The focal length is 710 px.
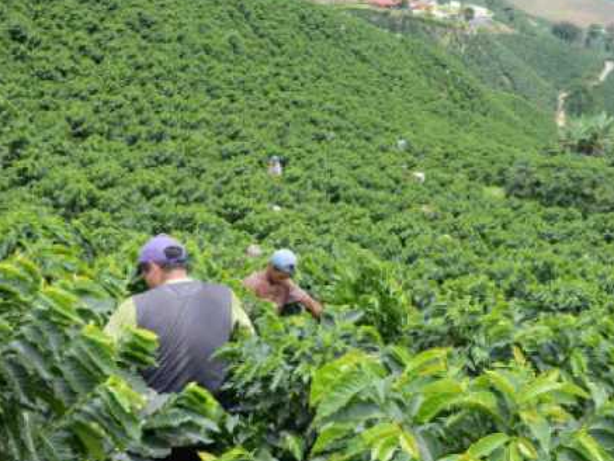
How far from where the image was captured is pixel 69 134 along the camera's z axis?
17.2 m

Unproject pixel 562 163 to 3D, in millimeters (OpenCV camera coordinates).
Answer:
(7212, -1881, 20026)

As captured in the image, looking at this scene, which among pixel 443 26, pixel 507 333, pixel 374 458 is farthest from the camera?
pixel 443 26

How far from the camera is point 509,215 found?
55.3 feet

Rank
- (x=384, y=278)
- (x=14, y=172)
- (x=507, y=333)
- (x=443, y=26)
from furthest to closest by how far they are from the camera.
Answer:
(x=443, y=26)
(x=14, y=172)
(x=384, y=278)
(x=507, y=333)

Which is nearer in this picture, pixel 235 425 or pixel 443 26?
pixel 235 425

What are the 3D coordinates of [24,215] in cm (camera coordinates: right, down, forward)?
(-220, -11, 561)

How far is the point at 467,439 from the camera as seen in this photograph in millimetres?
2139

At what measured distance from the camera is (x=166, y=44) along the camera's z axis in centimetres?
2325

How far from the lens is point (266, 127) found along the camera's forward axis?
21186mm

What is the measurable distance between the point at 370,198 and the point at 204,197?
4.37m

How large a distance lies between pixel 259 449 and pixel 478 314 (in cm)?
215

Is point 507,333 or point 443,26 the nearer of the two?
point 507,333

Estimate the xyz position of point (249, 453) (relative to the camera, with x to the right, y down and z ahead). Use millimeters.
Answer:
(-205, 795, 2556)

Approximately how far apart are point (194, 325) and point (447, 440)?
154 cm

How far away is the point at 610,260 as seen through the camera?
13875 millimetres

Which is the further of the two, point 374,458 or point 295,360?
point 295,360

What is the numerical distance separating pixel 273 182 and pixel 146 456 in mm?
14191

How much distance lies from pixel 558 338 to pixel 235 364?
1.67 m

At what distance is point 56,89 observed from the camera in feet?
61.2

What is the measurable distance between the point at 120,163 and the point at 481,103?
24.4m

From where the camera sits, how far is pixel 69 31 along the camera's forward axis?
2139 cm

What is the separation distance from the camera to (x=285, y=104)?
2333 cm
